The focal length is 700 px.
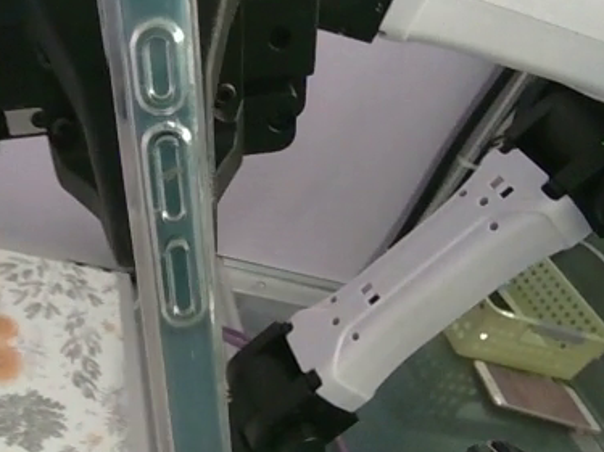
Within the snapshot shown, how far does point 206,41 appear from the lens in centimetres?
14.7

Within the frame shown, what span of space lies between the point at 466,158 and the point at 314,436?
42.9 centimetres

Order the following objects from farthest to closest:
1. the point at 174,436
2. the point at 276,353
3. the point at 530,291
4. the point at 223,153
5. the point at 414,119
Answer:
the point at 530,291, the point at 414,119, the point at 276,353, the point at 223,153, the point at 174,436

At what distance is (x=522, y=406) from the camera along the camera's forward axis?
2.750 feet

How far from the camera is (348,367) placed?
0.46m

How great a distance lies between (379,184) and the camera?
0.82 metres

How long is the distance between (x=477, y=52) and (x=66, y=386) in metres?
0.41

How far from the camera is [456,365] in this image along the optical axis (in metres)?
0.87

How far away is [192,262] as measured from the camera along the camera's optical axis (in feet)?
0.31

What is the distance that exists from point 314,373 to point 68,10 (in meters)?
0.35

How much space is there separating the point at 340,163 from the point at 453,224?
0.34m

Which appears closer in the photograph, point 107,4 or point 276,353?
point 107,4

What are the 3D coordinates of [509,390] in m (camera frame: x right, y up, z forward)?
(0.242, -0.194, 0.858)

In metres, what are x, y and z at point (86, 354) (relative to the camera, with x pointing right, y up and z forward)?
(-0.191, -0.114, 0.597)

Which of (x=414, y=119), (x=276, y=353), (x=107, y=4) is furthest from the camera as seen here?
(x=414, y=119)

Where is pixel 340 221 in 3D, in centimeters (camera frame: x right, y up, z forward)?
(4.2, 0.5, 83.4)

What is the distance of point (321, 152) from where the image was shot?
770 millimetres

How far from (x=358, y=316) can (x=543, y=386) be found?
0.53 metres

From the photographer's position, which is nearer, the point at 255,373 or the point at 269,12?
the point at 269,12

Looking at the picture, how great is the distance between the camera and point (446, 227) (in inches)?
18.13

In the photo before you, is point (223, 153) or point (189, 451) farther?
point (223, 153)

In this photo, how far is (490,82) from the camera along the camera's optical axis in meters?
0.78

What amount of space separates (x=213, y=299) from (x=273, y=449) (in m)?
0.40
